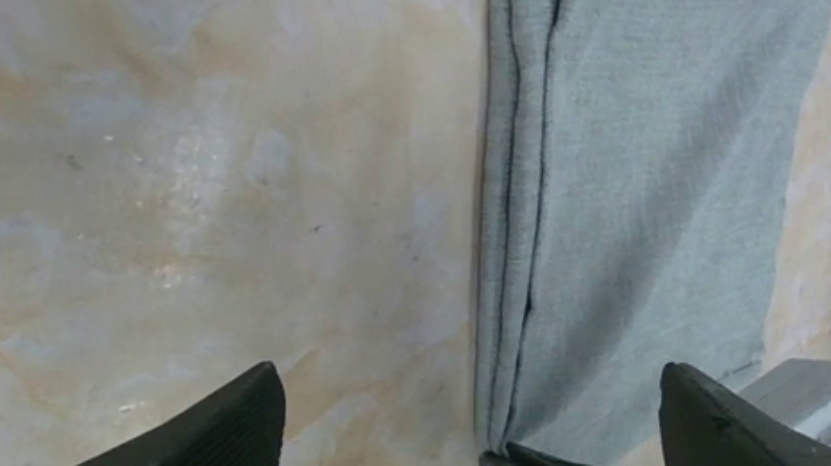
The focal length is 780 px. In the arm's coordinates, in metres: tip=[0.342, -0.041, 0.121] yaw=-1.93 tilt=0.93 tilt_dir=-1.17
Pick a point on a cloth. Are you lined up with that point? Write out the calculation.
Cloth: pixel (656, 47)
Going straight down, the gripper lands at: (214, 276)
Offset right in the picture ≈ 0.211 m
Offset up in the picture ≈ 0.066 m
Picture right, in the arm's axes = (cos(yaw), sin(yaw)) = (cos(-1.93), sin(-1.93)) = (-0.352, -0.936)
Picture up, in the arm's axes = (-sin(yaw), cos(yaw)) = (0.936, -0.352)
Move = offset right * picture right + offset up * picture up = 0.211 * (-0.352, -0.936) + 0.066 * (0.936, -0.352) = (-0.012, -0.221) m
Goal = tip + move = (0.342, -0.041) + (-0.012, -0.221) = (0.330, -0.262) m
Distance to move = sqrt((-0.012)^2 + (-0.221)^2) = 0.221 m
Lined up (within 0.02 m)? 0.221 >= 0.02, so no
